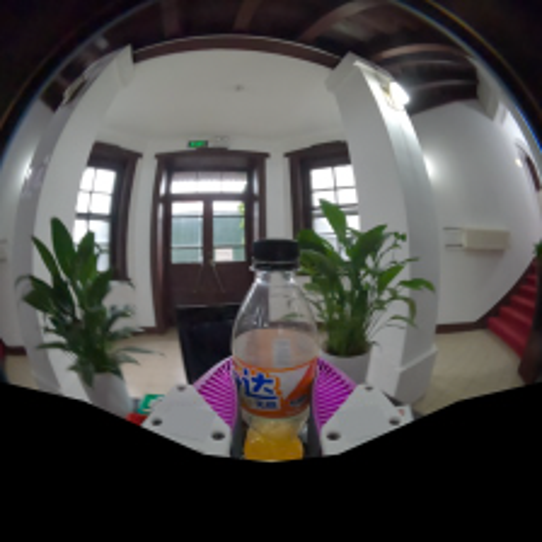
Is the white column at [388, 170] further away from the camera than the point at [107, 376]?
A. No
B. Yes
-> B. Yes
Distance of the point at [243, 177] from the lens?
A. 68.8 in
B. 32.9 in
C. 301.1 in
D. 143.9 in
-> D. 143.9 in
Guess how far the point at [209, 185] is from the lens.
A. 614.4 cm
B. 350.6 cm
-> B. 350.6 cm
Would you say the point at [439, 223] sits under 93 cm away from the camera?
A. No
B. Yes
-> A. No
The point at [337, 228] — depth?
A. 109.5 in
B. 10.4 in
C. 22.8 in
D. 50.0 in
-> C. 22.8 in
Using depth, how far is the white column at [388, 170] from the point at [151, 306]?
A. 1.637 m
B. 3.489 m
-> B. 3.489 m
